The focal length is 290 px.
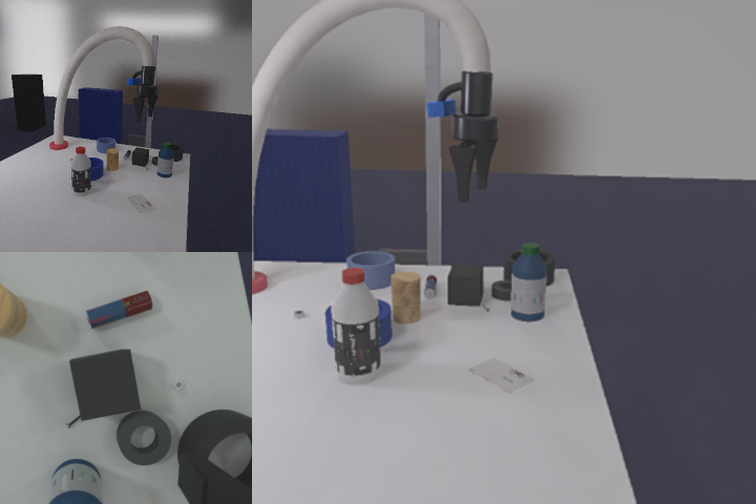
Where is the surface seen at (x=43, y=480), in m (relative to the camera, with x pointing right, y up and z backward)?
(-0.099, -0.123, -0.340)

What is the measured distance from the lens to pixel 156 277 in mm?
336

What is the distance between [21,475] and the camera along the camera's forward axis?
336mm

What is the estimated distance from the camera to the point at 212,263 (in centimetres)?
34.4

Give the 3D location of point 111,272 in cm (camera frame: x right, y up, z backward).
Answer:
(-1.6, 11.8, -32.8)

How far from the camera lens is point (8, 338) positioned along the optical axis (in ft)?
1.042

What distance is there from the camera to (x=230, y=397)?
0.364 m

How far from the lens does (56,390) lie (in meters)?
0.332

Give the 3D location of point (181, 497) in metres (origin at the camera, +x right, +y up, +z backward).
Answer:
(0.066, -0.146, -0.368)

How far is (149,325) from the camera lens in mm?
340

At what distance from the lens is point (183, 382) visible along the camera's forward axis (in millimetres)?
354

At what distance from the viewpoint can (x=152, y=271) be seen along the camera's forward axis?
0.335m

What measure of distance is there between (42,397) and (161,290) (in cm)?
18.2
